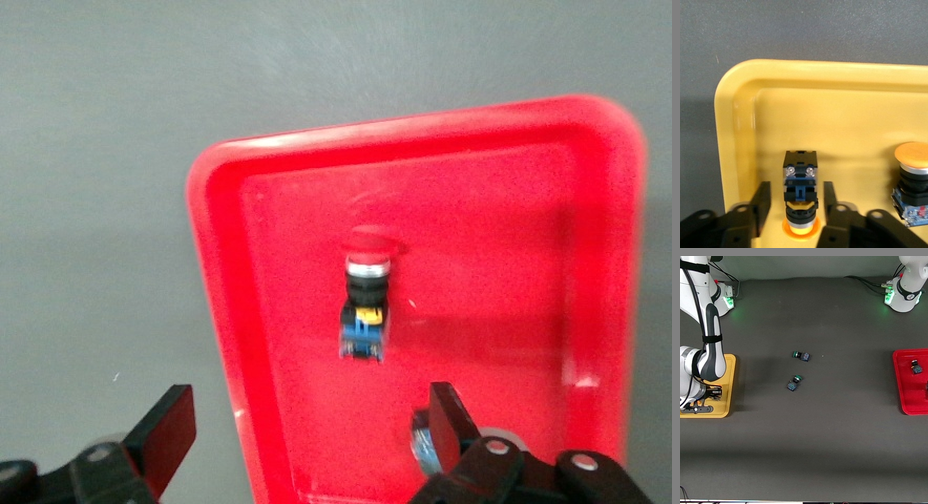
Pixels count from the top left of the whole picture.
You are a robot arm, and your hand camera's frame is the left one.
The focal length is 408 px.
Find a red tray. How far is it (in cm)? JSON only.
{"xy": [225, 315], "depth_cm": 29.5}
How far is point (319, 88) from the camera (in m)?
0.258
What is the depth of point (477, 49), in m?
0.232
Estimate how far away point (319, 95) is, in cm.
25.9
